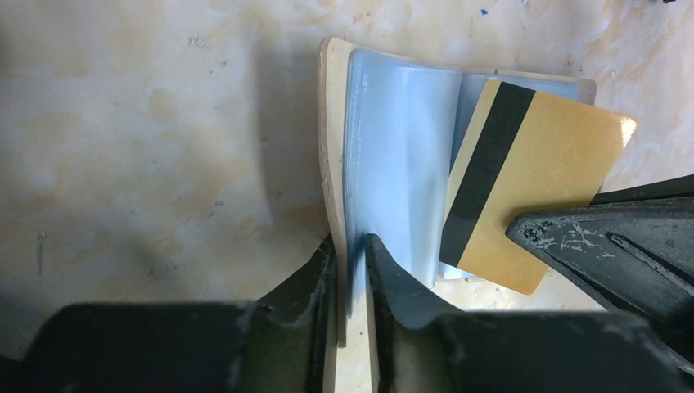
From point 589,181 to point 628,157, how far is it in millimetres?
135

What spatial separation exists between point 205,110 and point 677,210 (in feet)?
0.54

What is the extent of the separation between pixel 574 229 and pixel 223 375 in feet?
0.47

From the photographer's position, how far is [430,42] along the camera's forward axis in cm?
14.9

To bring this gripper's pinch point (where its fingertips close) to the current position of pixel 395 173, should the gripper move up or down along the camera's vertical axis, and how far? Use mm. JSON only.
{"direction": "up", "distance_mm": 28}

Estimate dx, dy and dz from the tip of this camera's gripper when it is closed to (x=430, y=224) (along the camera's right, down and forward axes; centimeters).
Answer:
(3.5, -0.7, 1.1)

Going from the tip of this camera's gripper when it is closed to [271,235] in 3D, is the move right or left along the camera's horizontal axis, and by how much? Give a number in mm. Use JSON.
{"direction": "left", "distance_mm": 33}

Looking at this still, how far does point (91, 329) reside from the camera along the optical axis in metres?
0.03

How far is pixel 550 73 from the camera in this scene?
0.601ft

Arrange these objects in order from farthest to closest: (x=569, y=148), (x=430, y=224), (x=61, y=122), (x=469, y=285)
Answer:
1. (x=469, y=285)
2. (x=430, y=224)
3. (x=569, y=148)
4. (x=61, y=122)

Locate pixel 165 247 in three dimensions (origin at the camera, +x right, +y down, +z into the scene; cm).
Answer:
(-6.7, 1.8, 12.6)

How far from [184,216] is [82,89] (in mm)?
49

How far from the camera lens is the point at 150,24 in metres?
0.11

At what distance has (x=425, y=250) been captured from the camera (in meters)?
0.16

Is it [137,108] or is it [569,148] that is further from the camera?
[569,148]

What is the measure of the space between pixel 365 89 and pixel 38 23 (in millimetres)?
95

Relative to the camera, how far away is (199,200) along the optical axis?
0.13m

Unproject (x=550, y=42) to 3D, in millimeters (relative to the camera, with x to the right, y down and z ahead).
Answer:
(100, -78, 178)

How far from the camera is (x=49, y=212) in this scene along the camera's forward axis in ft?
0.36

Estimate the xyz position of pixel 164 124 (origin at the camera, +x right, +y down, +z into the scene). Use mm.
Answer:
(-62, -24, 116)

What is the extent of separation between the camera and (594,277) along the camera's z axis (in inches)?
5.51

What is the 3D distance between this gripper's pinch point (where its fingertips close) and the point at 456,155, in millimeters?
59

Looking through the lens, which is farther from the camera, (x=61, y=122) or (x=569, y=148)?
(x=569, y=148)

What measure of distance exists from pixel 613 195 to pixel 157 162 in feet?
0.56

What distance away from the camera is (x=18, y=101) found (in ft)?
0.33

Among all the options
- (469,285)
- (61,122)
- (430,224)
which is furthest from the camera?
(469,285)

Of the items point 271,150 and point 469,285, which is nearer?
point 271,150
